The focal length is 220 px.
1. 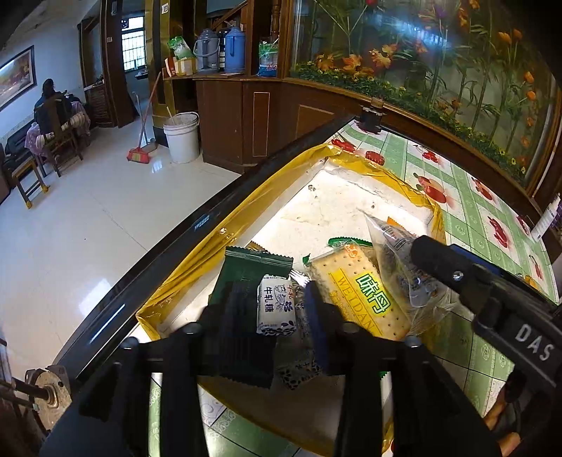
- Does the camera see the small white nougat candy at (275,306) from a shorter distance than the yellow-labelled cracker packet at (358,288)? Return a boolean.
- true
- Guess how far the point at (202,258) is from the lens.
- 156 mm
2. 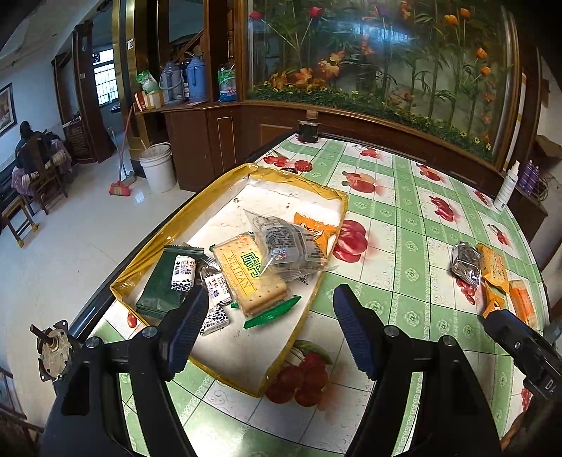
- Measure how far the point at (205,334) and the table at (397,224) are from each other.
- 327 mm
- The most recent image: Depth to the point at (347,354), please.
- 180 mm
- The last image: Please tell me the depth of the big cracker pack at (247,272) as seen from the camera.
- 208 mm
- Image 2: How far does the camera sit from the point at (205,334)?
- 193 mm
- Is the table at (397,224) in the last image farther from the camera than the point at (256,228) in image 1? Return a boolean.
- true
